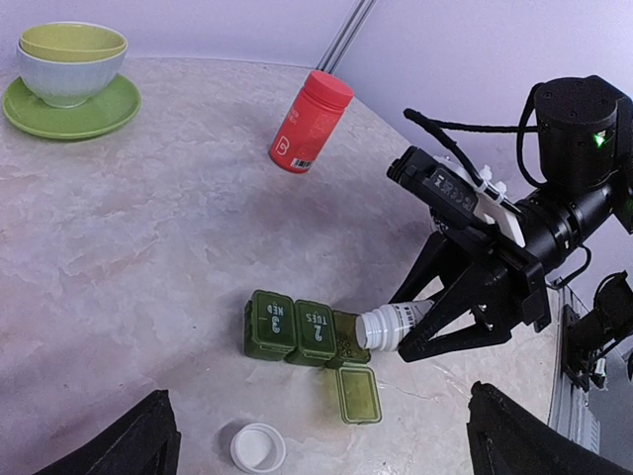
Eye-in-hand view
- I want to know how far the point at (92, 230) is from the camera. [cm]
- about 21.3 cm
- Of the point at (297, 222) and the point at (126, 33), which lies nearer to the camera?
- the point at (297, 222)
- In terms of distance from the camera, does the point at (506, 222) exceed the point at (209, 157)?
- no
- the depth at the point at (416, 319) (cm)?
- about 22.3 cm
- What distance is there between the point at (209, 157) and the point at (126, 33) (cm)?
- about 28.2 cm
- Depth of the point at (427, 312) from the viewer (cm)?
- about 21.6 cm
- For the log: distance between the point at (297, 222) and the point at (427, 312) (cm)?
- about 15.8 cm
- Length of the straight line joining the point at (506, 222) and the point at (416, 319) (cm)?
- about 8.6 cm
